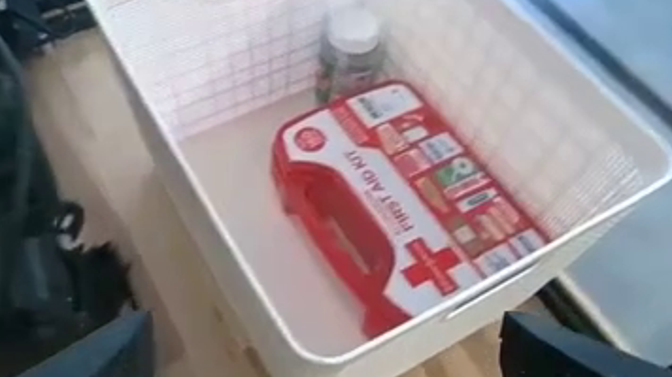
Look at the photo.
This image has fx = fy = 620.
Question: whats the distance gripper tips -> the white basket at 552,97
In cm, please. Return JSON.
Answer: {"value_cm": 44.5}

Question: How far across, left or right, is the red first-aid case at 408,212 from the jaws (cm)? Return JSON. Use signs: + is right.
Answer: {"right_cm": 10.0}

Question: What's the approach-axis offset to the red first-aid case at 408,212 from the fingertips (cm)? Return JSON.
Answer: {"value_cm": 41.4}

